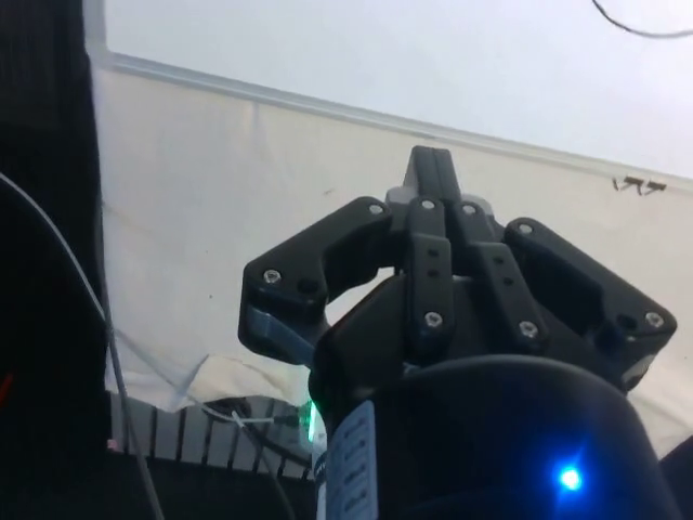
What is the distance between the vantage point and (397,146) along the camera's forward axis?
63.5 centimetres

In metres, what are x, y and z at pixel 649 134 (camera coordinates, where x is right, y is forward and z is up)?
(0.279, 0.617, 0.127)

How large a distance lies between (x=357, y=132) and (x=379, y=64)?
72 millimetres

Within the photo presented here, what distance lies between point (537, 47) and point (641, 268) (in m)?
0.30

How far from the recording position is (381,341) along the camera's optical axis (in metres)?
0.14

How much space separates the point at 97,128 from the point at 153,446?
0.57m

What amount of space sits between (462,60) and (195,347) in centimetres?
49.7

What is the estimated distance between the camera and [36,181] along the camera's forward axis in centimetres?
127.6

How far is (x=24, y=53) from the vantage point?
4.127 ft

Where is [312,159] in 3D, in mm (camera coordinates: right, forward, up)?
(-36, 649, 110)

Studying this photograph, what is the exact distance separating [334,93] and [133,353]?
1.528 ft

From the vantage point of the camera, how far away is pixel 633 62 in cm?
56.8

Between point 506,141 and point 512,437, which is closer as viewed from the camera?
point 512,437

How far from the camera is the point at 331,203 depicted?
2.248 feet

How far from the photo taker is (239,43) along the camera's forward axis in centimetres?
56.7

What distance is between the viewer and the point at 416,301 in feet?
0.46

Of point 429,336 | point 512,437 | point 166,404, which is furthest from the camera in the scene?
point 166,404

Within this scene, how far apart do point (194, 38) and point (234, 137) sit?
10.0 cm

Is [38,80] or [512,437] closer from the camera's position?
[512,437]

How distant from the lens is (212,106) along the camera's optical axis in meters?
0.61

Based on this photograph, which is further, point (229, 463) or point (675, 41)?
point (229, 463)

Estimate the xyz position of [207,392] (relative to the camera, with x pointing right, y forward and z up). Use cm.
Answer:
(-18.9, 88.1, -16.2)

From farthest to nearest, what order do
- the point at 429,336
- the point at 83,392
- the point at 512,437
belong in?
the point at 83,392 > the point at 429,336 > the point at 512,437
